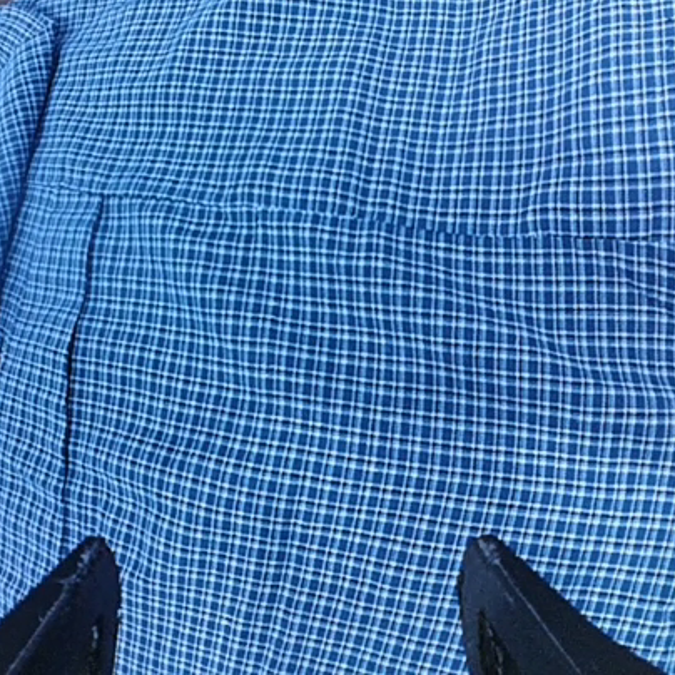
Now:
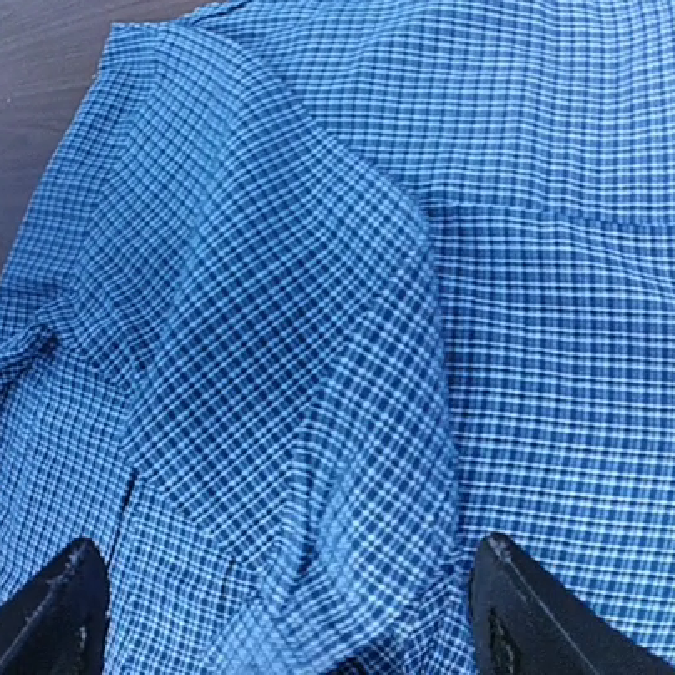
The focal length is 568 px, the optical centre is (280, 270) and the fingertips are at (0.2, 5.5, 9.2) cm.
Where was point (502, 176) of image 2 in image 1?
[314, 176]
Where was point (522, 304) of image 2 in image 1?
[328, 325]
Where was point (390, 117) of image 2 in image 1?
[203, 107]
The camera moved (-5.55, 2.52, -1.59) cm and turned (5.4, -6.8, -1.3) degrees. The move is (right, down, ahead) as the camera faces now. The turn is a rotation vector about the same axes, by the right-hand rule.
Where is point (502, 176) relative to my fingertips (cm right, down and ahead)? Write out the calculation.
Match in image 1: (314, 176)
Lens distortion: too large to triangulate
Depth ≈ 22.4 cm
Right of the camera ≈ 9.3 cm
Down from the camera ≈ -4.0 cm
Offset = (right, down, depth) − fingertips = (9.3, -4.0, 22.4) − (0.2, 5.5, 9.2) = (9.1, -9.5, 13.2) cm
Between the fingers? no
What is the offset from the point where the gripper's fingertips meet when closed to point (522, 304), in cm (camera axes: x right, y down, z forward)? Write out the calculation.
Match in image 1: (328, 325)
Lens distortion: too large to triangulate
Depth ≈ 21.1 cm
Right of the camera ≈ 9.6 cm
Down from the camera ≈ 1.4 cm
Offset = (right, down, depth) − fingertips = (9.6, 1.4, 21.1) − (0.2, 5.5, 9.2) = (9.4, -4.1, 11.9) cm
Between the fingers? no
